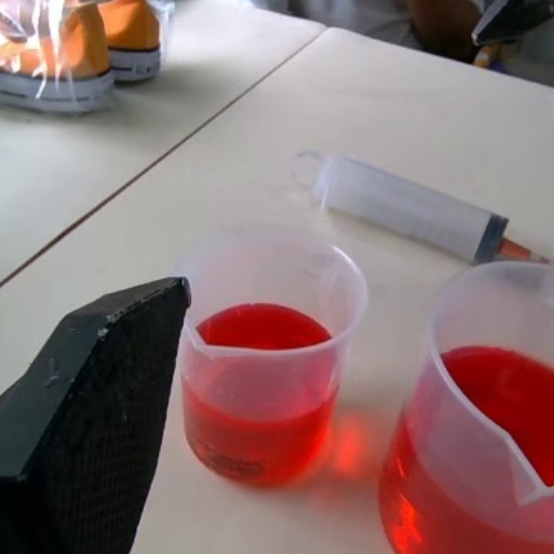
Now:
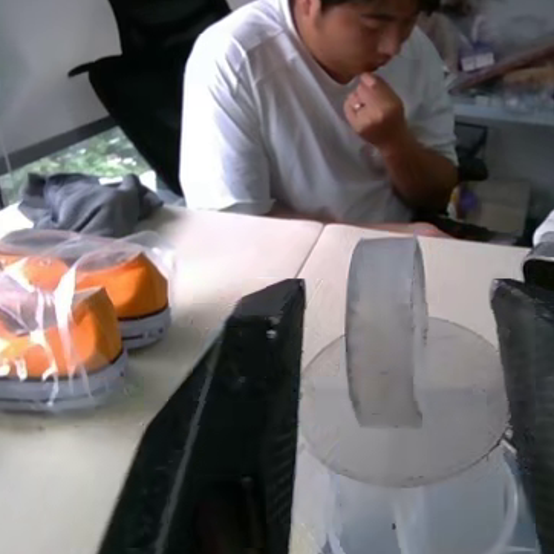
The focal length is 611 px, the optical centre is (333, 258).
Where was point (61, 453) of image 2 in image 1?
[44, 140]
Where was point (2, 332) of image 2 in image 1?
[2, 33]
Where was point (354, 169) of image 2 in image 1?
out of view
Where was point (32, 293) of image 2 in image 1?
out of view
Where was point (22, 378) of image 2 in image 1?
[15, 71]
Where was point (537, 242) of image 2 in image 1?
moved
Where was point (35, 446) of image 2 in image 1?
[22, 131]
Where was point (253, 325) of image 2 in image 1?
on the gripper
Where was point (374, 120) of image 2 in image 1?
out of view
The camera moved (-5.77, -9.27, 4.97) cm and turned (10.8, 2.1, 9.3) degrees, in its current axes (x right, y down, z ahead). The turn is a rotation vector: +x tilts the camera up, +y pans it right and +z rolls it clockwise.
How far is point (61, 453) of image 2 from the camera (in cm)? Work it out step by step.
Match in image 1: (44, 140)
Lens distortion: small
Without the rotation = (44, 140) rotated by (-10.8, -2.1, -9.3) degrees = (13, 305)
Shift in y = 305 - 453 = -148 px
Pixels from centre = 305 - 258 = 47 px
Depth = (focal length × move down - pixels from centre × move ahead) / shift = (611 × (-9.27) - 47 × 4.97) / (-148) = (-5663.97 - 233.59) / (-148) = -5897.56 / (-148) = 39.8 cm
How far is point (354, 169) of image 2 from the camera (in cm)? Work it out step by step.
Match in image 1: out of view, so can't triangulate
Depth by eye ≈ 98.9 cm
